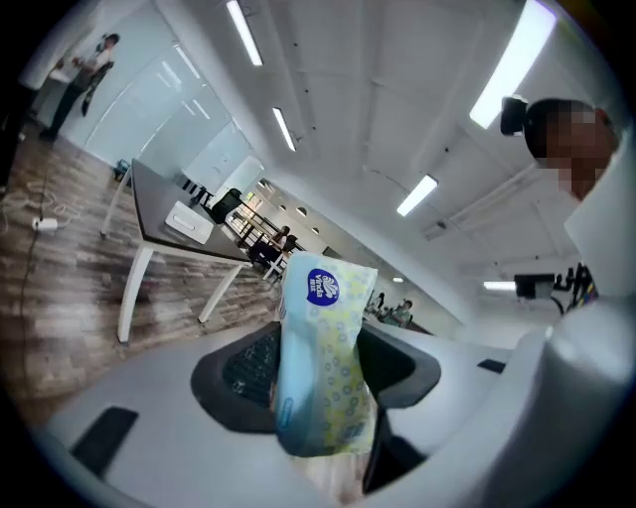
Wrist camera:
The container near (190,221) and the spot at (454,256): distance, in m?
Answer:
5.3 metres
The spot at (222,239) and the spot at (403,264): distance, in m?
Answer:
4.0 metres
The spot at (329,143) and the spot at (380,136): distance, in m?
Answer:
1.5 metres
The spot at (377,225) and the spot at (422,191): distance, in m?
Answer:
2.1 metres
